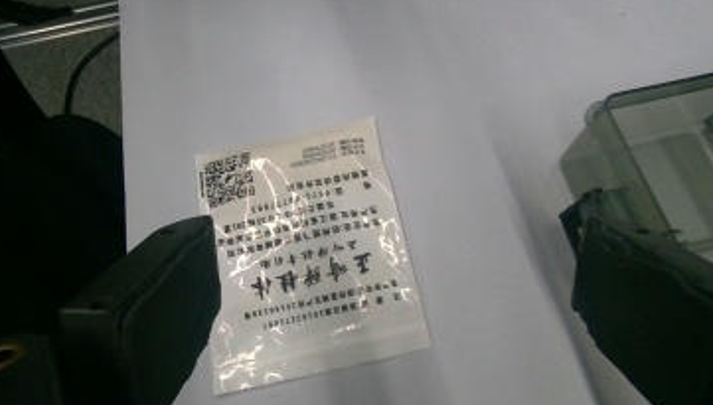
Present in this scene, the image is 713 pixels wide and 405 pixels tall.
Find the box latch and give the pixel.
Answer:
(591, 212)

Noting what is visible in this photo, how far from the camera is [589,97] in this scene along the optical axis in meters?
0.19

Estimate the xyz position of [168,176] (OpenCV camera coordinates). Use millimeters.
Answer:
(-79, -11, 180)

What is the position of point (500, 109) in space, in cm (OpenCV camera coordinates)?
(6.2, -4.0, 18.6)

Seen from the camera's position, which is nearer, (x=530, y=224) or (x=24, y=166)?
(x=530, y=224)

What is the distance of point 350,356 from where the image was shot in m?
0.15

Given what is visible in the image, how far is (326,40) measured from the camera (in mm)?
203

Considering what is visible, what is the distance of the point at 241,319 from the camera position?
0.16 m

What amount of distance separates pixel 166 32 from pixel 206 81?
0.04m

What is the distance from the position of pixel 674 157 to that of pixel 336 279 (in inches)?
5.72

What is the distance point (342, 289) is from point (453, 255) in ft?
0.14

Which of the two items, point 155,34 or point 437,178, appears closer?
point 437,178

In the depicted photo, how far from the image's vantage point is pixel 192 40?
0.21 meters

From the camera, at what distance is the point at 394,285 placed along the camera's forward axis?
15.9 cm

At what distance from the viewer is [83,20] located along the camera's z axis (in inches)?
39.23

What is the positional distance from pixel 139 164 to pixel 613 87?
0.683ft

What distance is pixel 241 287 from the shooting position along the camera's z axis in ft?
0.53
